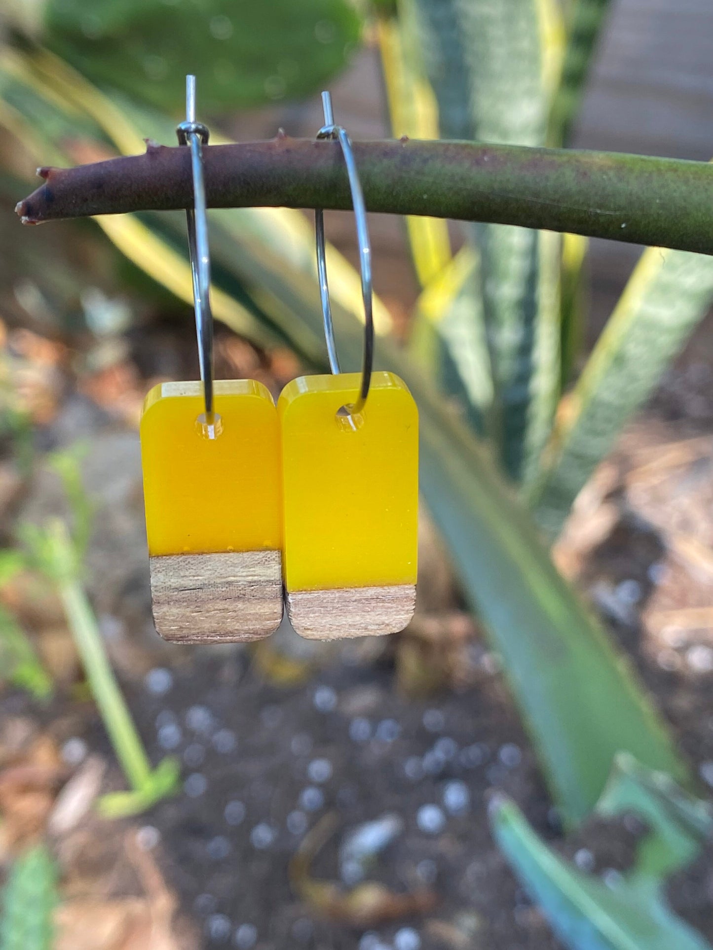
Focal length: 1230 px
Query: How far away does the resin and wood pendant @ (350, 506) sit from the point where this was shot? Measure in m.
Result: 0.115 m
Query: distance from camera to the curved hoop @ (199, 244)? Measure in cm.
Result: 9.6 cm
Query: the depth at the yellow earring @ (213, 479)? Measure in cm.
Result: 11.2 cm
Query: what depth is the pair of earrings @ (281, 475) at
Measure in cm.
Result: 11.3 cm
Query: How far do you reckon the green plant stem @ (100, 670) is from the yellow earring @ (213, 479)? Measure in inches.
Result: 5.6 in
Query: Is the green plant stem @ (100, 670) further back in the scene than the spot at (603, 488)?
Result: no
